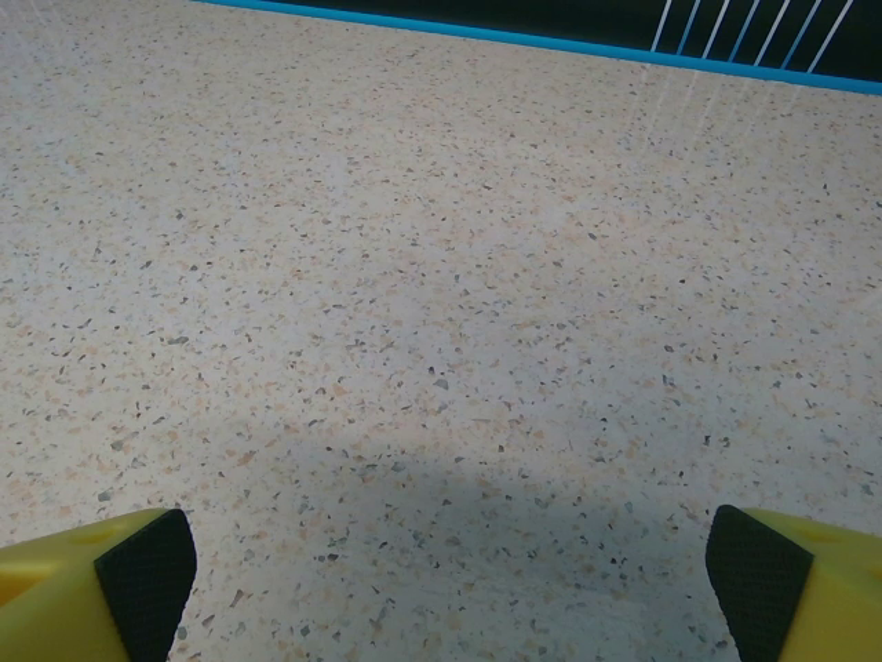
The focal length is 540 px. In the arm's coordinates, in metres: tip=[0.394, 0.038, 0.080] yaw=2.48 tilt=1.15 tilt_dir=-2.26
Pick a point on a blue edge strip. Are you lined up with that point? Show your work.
Blue edge strip: at (405, 24)
Spot straight below the gripper: (436, 625)
Offset right in the picture ≈ -0.023 m
Offset up in the picture ≈ 0.378 m
Picture right, in the arm's axes = (cos(yaw), sin(yaw)) = (cos(2.48), sin(2.48)) = (-0.789, 0.614)
Picture up, in the arm's axes = (-sin(yaw), cos(yaw)) = (-0.614, -0.789)
Move = offset right * picture right + offset up * picture up = -0.023 * (-0.789, 0.614) + 0.378 * (-0.614, -0.789) = (-0.214, -0.312) m
New position = tip + move = (0.394, 0.038) + (-0.214, -0.312) = (0.180, -0.274) m
Length of the move = sqrt((-0.214)^2 + (-0.312)^2) = 0.378 m
Lined up (within 0.02 m)? 0.378 >= 0.02, so no
